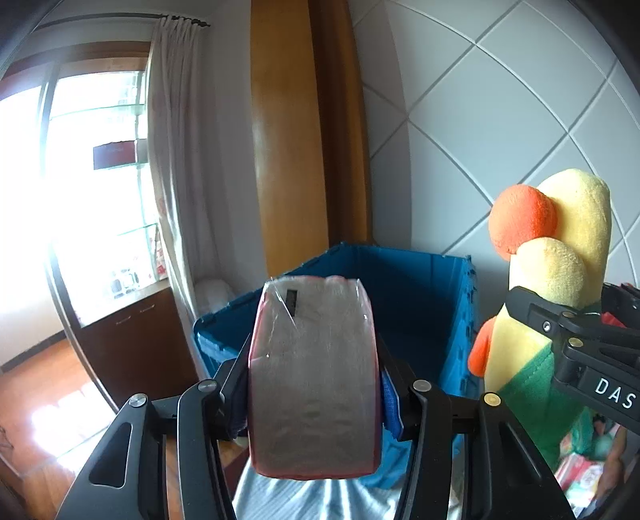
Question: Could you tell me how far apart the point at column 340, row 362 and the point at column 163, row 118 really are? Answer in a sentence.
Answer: The point at column 340, row 362 and the point at column 163, row 118 are 138.1 centimetres apart.

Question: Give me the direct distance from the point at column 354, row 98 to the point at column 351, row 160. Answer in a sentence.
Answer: The distance from the point at column 354, row 98 to the point at column 351, row 160 is 21.8 centimetres.

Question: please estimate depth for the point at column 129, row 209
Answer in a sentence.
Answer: The point at column 129, row 209 lies at roughly 116.0 centimetres from the camera.

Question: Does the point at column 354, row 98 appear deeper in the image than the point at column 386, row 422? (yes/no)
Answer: Yes

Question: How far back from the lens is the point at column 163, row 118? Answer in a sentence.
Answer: As far as I can tell, the point at column 163, row 118 is 88.6 centimetres from the camera.

